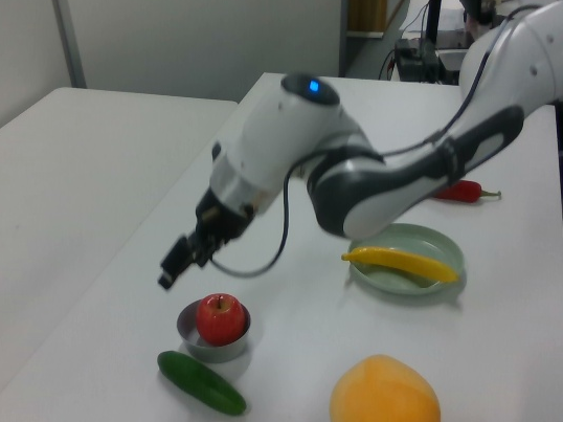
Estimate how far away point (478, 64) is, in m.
0.740
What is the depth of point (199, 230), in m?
0.839
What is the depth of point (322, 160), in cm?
75.9
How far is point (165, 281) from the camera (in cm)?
87.4
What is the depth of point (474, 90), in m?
0.731
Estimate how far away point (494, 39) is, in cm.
74.4
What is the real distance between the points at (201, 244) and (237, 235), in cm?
4.9
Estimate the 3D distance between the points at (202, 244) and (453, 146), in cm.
33.3
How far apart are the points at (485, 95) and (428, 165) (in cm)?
10.3
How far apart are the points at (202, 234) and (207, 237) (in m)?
0.008
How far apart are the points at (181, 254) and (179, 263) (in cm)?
1.2
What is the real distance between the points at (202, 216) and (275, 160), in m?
0.137
